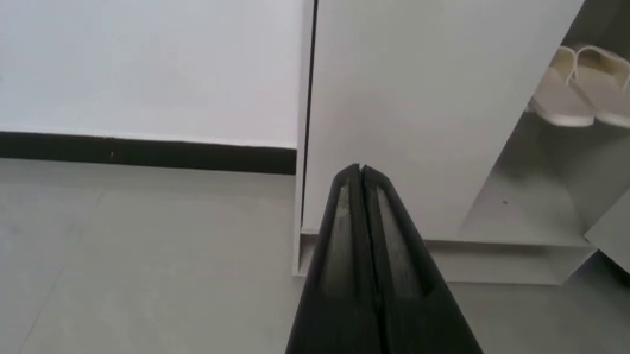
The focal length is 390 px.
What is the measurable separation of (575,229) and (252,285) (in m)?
0.543

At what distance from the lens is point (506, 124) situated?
43.7 centimetres

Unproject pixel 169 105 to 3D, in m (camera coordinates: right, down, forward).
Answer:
(-0.267, -0.131, 0.725)

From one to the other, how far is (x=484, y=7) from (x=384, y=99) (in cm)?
12.5

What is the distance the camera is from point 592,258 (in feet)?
2.464

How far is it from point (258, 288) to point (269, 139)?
291 mm

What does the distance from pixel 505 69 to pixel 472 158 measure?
12.0cm

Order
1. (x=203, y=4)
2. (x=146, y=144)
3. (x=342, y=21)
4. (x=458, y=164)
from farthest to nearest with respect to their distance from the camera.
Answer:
1. (x=146, y=144)
2. (x=203, y=4)
3. (x=458, y=164)
4. (x=342, y=21)

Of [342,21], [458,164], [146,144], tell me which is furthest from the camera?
[146,144]

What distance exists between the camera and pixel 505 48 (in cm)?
37.6

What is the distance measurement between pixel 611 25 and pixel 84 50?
2.779 feet

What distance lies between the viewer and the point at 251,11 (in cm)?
61.6

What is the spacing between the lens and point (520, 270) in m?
0.710

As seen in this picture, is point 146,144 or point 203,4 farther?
point 146,144

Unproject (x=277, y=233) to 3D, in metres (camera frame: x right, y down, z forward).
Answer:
(-0.070, 0.107, 0.724)

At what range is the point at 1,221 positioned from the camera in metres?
0.701

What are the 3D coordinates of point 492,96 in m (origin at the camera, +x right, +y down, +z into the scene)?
(0.192, -0.087, 0.413)

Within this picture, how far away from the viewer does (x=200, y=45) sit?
652 mm

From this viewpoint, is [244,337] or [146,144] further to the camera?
[146,144]

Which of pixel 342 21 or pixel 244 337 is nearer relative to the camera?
pixel 342 21

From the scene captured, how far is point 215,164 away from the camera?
2.635 ft

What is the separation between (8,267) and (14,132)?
269mm

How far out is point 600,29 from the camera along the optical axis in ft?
1.989
